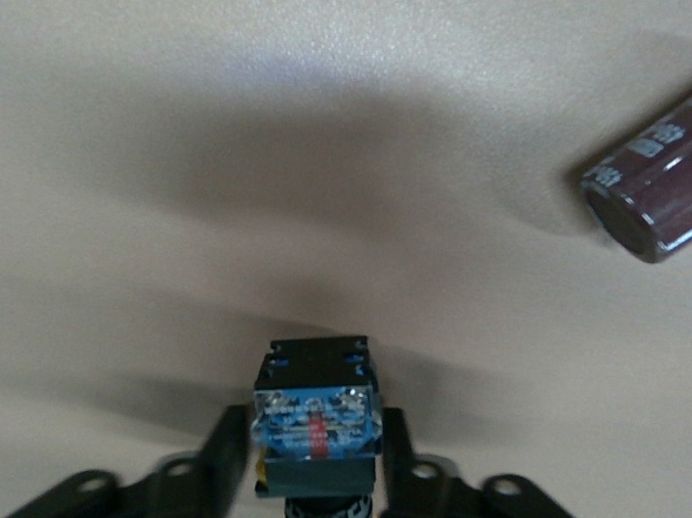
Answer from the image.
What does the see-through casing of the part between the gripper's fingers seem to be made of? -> Clear plastic
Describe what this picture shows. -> A black gripper's fingers are on either side of a small blue and black component with a red mark, above a pale surface where a dark reddish-brown cylinder with light markings lies at the right edge.
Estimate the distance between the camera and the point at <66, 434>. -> approx. 162 millimetres
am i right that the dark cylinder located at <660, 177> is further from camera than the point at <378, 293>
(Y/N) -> N
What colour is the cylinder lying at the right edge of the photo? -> Dark reddish brown
